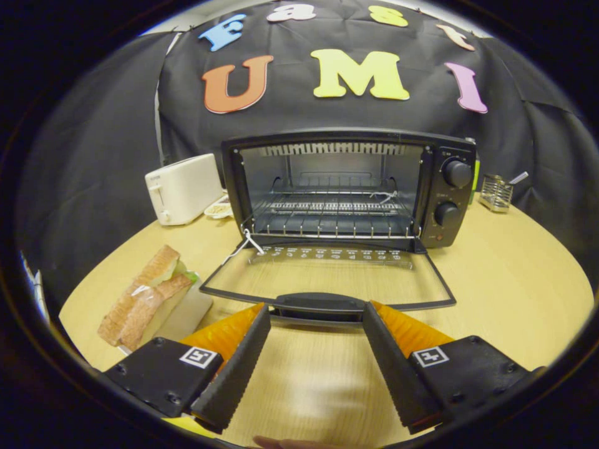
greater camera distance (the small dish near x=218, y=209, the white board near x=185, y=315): the small dish
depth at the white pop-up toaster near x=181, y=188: 16.8 inches
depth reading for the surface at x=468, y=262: 9.2 inches
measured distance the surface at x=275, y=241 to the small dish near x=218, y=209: 10.8 inches
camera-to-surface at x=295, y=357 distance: 6.0 inches
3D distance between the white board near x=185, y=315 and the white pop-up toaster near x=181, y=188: 14.3 inches
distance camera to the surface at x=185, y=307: 7.0 inches
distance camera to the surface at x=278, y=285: 10.0 inches
